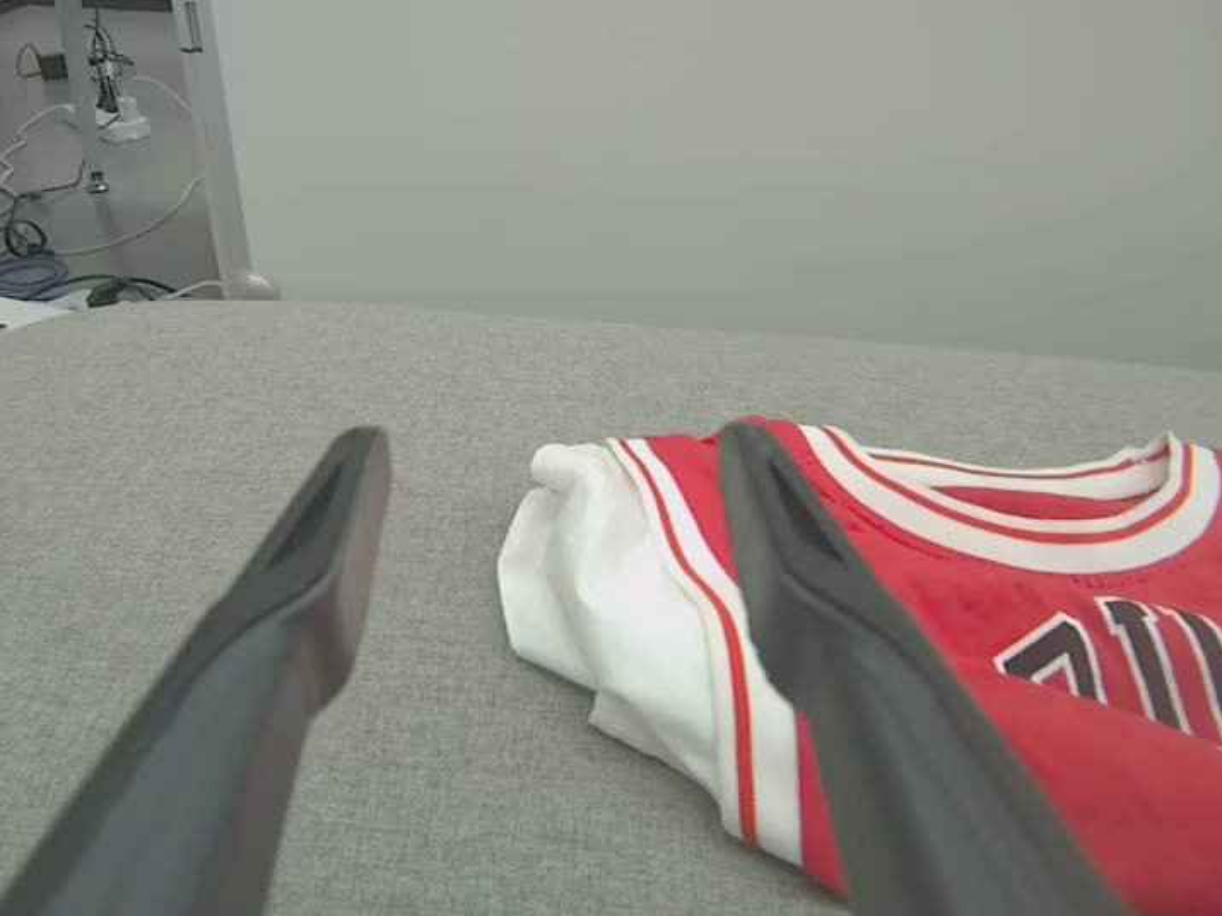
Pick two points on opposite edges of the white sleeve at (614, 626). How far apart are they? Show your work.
Real span ≈ 4.5 cm
Edge pixels: (537, 664), (683, 594)
Span in pixels = √((683 − 537)² + (664 − 594)²) = 162 px
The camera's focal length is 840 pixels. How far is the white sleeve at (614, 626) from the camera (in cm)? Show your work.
Distance = focal length × real span ÷ span in pixels = 840 × 4.5 ÷ 162 = 23.3 cm
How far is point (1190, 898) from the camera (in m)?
0.156
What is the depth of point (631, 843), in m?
0.196
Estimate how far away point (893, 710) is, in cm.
6.6
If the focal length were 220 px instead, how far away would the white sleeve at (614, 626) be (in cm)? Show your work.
Distance = focal length × real span ÷ span in pixels = 220 × 4.5 ÷ 162 = 6.1 cm
